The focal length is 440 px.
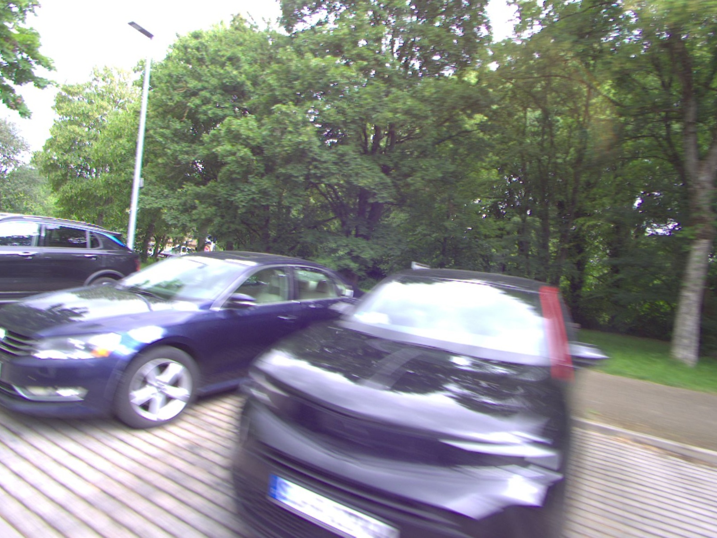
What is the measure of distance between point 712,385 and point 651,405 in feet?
9.38

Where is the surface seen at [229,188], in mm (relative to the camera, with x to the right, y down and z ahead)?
(-4158, -2491, 14293)

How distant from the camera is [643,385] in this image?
7.09 meters

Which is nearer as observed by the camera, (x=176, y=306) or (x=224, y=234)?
(x=176, y=306)

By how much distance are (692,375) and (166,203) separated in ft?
56.8

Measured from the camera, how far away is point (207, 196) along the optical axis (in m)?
17.4

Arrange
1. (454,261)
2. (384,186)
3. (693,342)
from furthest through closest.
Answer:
1. (454,261)
2. (384,186)
3. (693,342)

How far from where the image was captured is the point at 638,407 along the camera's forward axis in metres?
5.68

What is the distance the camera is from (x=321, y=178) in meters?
13.3

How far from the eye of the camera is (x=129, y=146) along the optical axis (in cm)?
2656

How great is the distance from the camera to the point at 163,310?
3.86 meters

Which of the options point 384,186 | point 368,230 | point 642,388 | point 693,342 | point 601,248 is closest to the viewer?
point 642,388

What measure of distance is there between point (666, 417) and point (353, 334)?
4.60 meters

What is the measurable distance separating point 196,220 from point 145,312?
15.3 metres

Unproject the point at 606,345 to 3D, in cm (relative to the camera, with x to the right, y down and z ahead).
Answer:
(849, 252, 1516)

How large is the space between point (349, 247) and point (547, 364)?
12.6m

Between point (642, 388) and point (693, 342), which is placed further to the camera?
point (693, 342)

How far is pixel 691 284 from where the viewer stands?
399 inches

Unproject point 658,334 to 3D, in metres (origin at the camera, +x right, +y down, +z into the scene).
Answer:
(16.69, 3.52, 24.59)

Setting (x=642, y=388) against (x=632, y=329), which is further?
(x=632, y=329)

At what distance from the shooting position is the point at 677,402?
616 cm

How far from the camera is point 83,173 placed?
138 feet

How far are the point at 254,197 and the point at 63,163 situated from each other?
106ft
